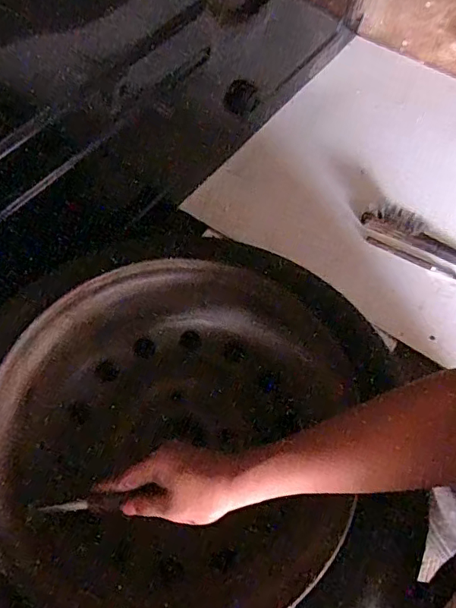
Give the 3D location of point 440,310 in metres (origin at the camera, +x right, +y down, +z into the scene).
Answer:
(0.334, 0.011, 0.797)

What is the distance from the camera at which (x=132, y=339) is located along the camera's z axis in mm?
611

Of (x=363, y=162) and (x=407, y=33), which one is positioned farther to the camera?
(x=407, y=33)

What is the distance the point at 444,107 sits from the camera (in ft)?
3.429

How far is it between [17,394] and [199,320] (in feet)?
0.711

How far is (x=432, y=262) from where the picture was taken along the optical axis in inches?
32.61

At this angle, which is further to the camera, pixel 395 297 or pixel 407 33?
pixel 407 33

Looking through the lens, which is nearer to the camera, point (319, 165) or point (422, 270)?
point (422, 270)

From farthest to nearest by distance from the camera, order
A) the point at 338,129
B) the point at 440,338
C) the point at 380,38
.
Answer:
the point at 380,38, the point at 338,129, the point at 440,338

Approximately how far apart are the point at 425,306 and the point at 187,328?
1.325ft

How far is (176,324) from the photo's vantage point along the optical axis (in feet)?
2.030

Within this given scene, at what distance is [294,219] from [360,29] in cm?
52.2

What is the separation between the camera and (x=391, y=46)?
108.9 centimetres

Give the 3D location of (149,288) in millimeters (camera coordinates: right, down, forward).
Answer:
(-92, -19, 601)

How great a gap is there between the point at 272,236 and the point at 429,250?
0.257 m

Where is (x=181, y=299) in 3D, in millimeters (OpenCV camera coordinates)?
(-55, -5, 612)

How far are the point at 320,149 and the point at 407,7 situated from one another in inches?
14.47

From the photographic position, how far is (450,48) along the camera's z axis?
1012 mm

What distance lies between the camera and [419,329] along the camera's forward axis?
781 millimetres

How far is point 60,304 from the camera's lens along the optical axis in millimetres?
572

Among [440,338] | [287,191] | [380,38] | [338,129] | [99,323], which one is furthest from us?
[380,38]

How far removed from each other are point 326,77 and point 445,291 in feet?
1.728

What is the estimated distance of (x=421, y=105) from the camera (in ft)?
3.355
